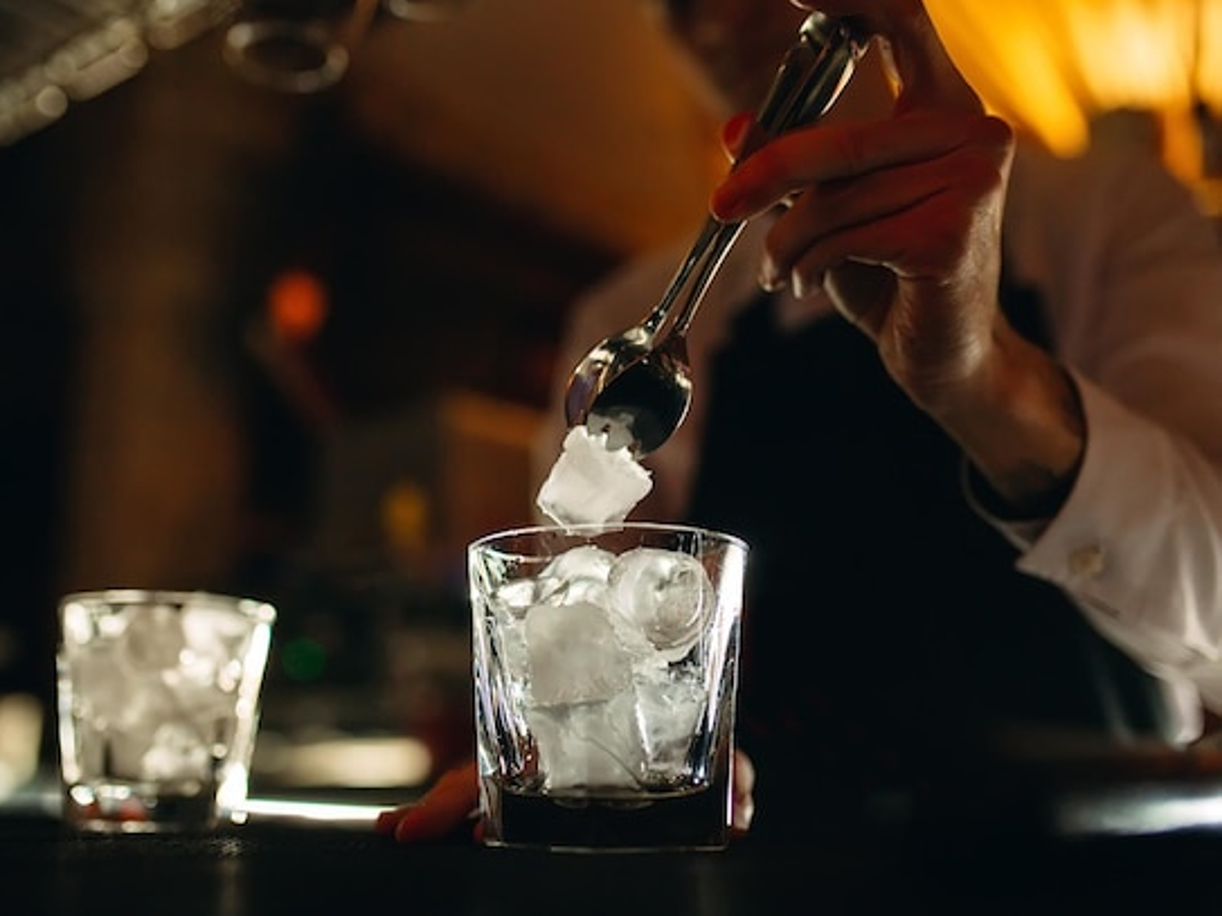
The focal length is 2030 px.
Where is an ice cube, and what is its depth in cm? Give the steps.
Pixel: (662, 597)
Opposite edges: (626, 552), (694, 642)
Size in the image = sqrt((694 - 626)^2 + (642 - 552)^2) = 113 px
Actual size ≈ 3.3 cm
Depth = focal length * actual size / size in the image = 2030 * 3.3 / 113 = 59.3 cm
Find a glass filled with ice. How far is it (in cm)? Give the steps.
Pixel: (606, 685)
Opposite edges: (601, 849), (611, 523)
Size in the image = sqrt((611 - 601)^2 + (849 - 523)^2) = 326 px
Actual size ≈ 9.7 cm
Depth = focal length * actual size / size in the image = 2030 * 9.7 / 326 = 60.4 cm
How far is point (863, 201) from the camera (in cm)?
69.8
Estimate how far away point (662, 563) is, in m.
0.605
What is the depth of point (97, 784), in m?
0.758
